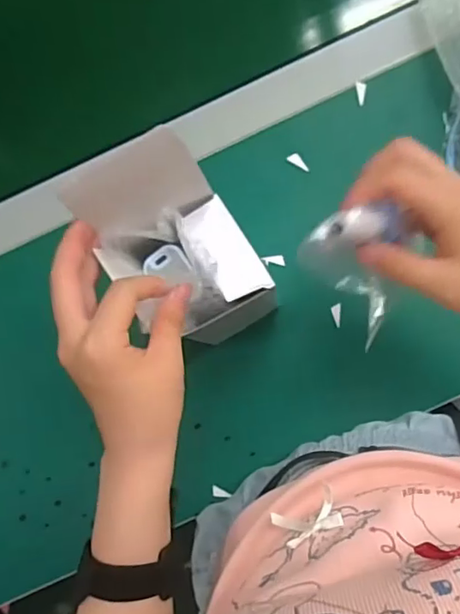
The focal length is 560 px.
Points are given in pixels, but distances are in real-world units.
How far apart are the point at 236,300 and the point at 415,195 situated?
0.130 metres

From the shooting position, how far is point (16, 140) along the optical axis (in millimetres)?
1020

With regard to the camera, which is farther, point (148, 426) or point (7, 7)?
point (7, 7)

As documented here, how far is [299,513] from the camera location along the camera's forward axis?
31.3 centimetres

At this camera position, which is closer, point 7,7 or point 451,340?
point 451,340

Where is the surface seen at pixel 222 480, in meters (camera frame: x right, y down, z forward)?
(-0.008, 0.166, 0.520)

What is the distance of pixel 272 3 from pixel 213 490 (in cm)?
84.0

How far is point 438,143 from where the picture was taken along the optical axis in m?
0.524

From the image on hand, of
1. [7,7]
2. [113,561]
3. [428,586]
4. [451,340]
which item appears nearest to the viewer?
[428,586]

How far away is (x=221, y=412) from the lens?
52.9 cm

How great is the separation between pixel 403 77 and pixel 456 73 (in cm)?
5.0

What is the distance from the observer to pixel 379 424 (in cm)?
43.6

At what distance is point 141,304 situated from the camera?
1.132 ft

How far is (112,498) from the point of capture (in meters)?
0.330

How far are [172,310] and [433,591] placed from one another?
0.215 metres

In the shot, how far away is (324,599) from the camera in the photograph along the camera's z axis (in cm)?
20.3

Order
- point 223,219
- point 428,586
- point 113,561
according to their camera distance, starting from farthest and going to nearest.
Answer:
point 223,219 > point 113,561 > point 428,586

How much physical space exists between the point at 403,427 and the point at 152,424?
20.8 cm

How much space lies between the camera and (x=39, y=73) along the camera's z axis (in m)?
1.024

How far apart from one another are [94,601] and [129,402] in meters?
0.120

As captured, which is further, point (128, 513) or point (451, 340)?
point (451, 340)

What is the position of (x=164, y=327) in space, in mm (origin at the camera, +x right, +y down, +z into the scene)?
(-37, 14, 337)

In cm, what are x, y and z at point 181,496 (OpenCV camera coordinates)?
(-4.7, 18.1, 51.9)
